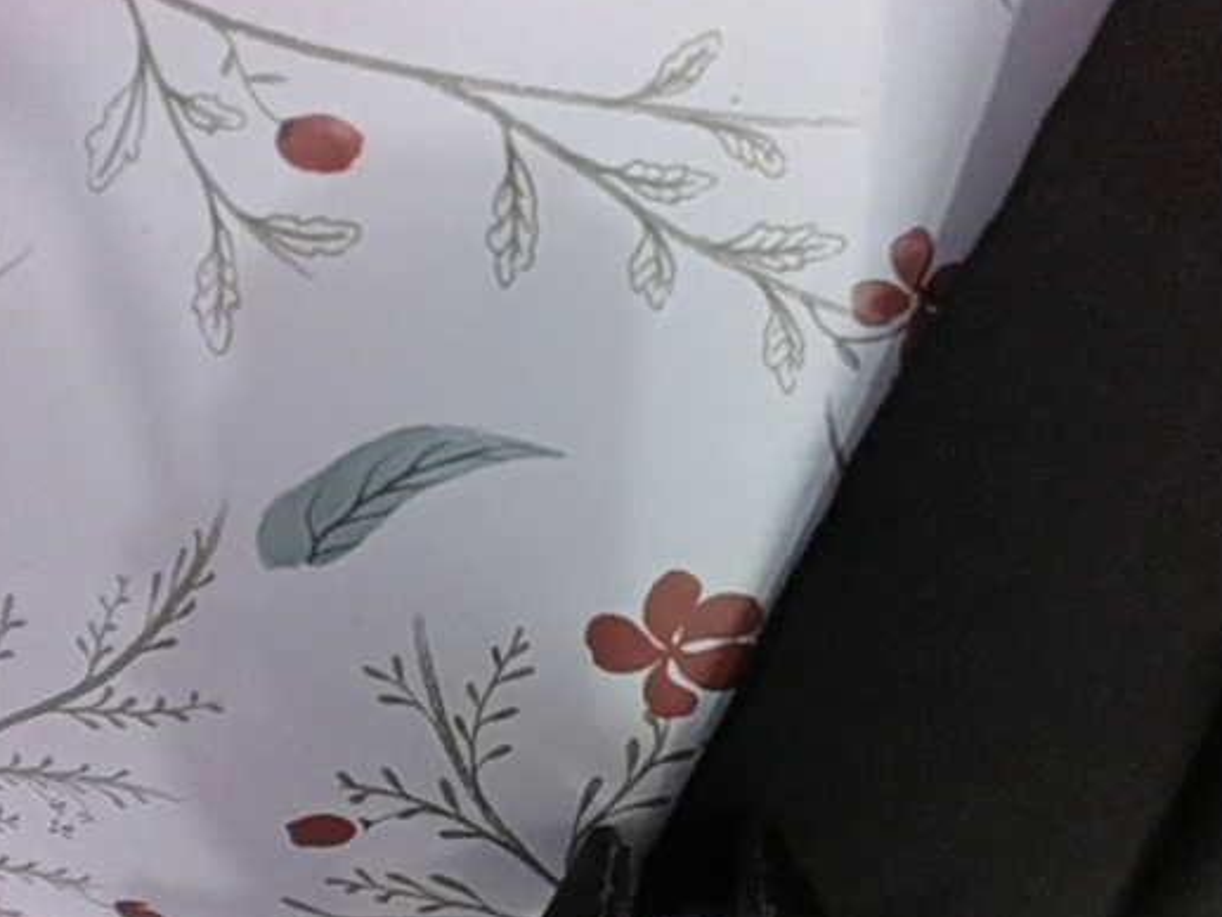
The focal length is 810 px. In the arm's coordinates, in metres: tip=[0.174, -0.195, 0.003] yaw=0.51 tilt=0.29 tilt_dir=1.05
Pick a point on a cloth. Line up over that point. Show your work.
Cloth: at (1086, 714)
Going straight down, the gripper lands at: (681, 847)
Gap right in the image: about 0.062 m
Gap up in the image: about 0.008 m
Image right, in the arm's axes = (cos(yaw), sin(yaw)) = (cos(0.51), sin(0.51)) = (0.873, 0.488)
Image up, in the arm's axes = (-sin(yaw), cos(yaw)) = (-0.488, 0.873)
Move = gap right * image right + gap up * image up = 0.062 * (0.873, 0.488) + 0.008 * (-0.488, 0.873) = (0.050, 0.037) m
New position = tip + move = (0.174, -0.195) + (0.050, 0.037) = (0.224, -0.158) m
Length of the move = sqrt(0.050^2 + 0.037^2) = 0.062 m
Lined up before moving (within 0.02 m)? 0.062 >= 0.02, so no
